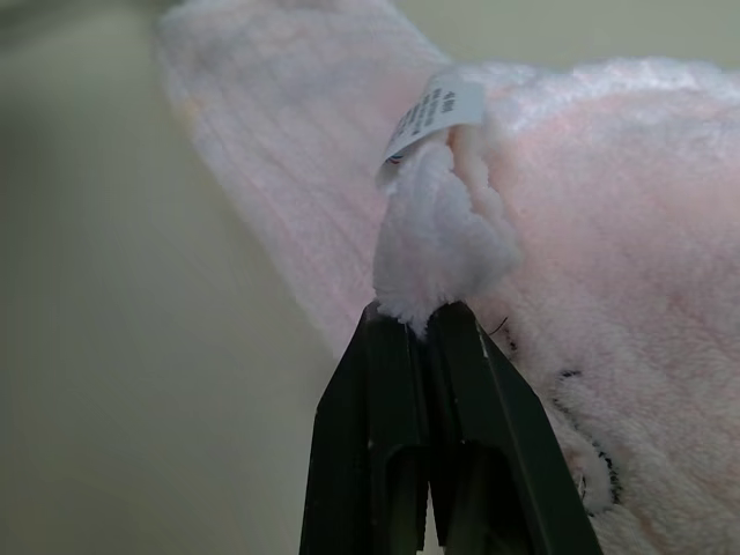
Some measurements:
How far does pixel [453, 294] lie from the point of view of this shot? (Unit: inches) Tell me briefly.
Pixel [453, 294] appears at a camera distance of 2.9 in.
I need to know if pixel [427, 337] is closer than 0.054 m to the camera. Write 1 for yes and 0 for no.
0
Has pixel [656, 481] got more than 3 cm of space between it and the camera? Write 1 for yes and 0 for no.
1
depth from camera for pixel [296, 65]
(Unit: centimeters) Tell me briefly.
The distance from the camera to pixel [296, 65] is 21.4 cm.
